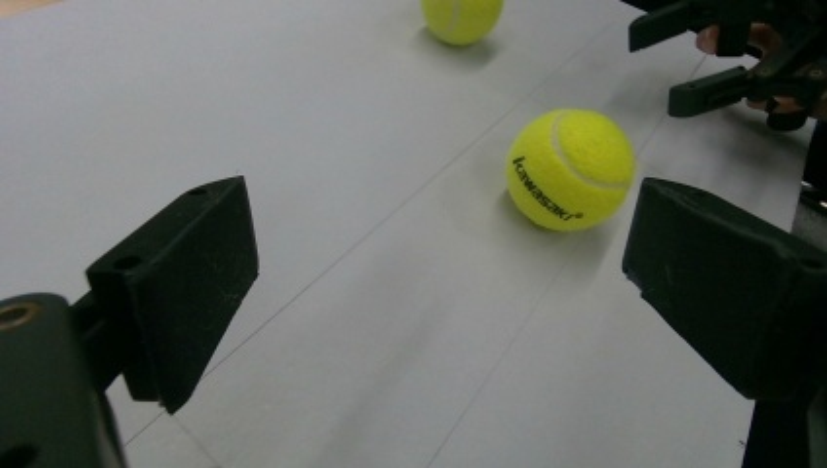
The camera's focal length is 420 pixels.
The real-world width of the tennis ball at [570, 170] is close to 2.4 inches.
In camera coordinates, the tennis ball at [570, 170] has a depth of 8.0 inches.
